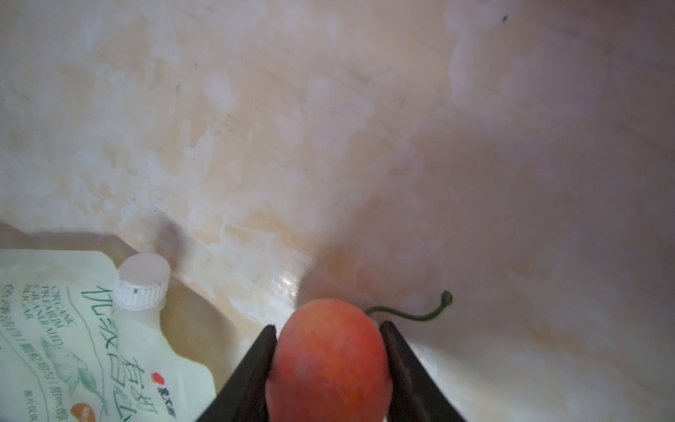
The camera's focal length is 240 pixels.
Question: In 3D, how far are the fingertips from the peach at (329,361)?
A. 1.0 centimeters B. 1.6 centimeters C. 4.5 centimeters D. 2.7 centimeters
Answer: D

